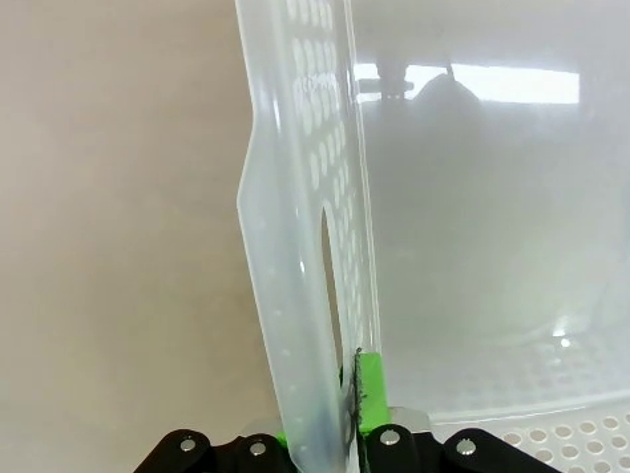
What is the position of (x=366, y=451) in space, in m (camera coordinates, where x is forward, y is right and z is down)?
(0.097, 0.011, 0.046)

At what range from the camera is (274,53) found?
0.082 m

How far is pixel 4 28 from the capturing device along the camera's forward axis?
0.160 m

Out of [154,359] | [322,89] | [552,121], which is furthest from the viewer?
[154,359]

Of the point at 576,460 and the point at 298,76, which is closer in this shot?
the point at 298,76

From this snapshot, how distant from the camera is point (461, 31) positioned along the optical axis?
0.140 metres

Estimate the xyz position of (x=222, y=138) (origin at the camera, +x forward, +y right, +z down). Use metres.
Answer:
(0.167, -0.033, -0.035)

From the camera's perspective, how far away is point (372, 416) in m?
0.110

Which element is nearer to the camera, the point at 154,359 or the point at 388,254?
the point at 388,254

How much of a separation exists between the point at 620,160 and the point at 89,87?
0.650 feet

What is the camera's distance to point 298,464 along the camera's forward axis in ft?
0.336

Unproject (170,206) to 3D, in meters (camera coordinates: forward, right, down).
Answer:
(0.180, -0.056, -0.011)

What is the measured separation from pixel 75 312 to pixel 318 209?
16.3cm

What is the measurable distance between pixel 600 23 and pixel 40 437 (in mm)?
364

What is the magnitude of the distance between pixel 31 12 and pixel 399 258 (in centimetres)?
17.6

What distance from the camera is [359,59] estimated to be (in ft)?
0.484

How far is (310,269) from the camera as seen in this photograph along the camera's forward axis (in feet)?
0.311

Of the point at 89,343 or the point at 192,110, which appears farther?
the point at 89,343

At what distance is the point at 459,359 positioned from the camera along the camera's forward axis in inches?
7.26

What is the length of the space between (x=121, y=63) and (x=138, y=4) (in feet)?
0.074

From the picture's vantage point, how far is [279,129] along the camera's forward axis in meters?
0.086

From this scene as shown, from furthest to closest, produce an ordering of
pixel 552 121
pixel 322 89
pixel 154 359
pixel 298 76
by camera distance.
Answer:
pixel 154 359 → pixel 552 121 → pixel 322 89 → pixel 298 76

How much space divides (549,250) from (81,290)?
7.81 inches
